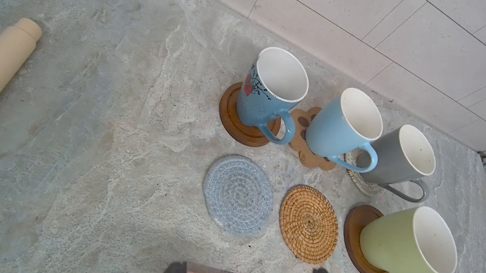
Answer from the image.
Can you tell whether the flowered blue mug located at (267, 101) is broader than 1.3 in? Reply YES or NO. YES
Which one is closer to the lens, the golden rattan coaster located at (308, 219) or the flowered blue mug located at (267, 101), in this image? the flowered blue mug
